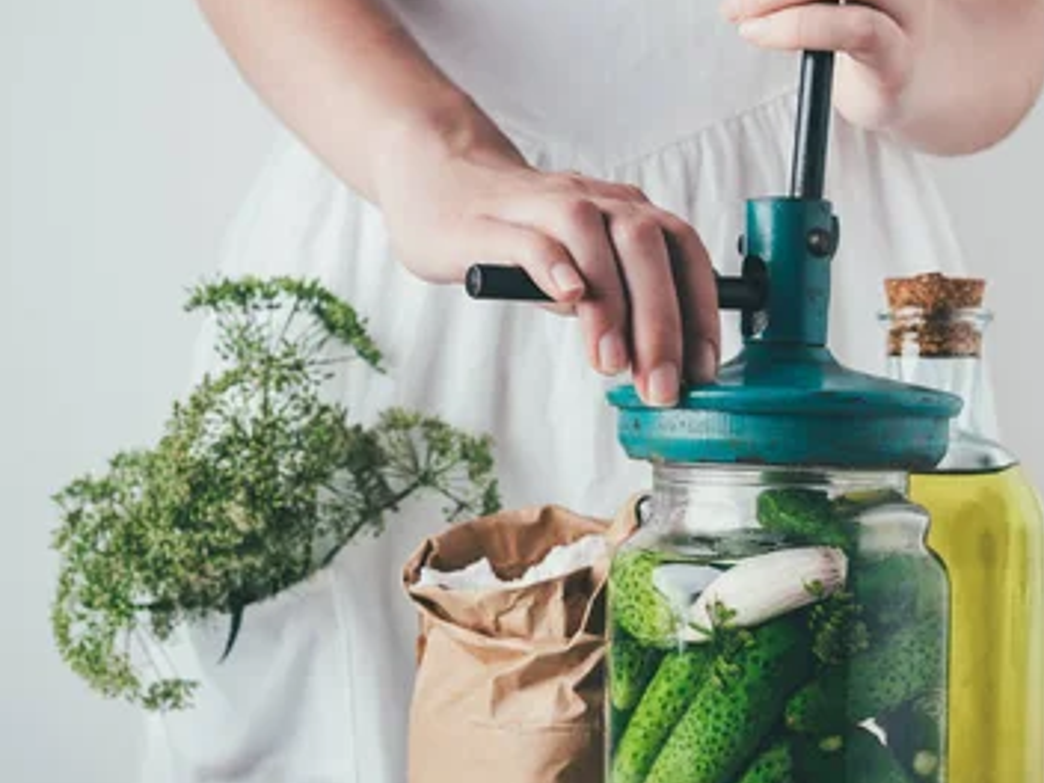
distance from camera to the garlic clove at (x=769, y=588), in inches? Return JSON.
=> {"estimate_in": 39.4}
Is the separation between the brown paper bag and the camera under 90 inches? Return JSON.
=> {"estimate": true}
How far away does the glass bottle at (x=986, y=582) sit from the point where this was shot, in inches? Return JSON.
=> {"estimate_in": 44.2}
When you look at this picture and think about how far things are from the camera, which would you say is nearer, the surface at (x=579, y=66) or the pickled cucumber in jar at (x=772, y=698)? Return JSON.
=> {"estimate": "pickled cucumber in jar at (x=772, y=698)"}
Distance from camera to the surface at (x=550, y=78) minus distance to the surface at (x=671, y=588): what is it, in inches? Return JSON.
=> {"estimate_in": 22.6}
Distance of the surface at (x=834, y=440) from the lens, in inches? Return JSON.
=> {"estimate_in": 39.7}
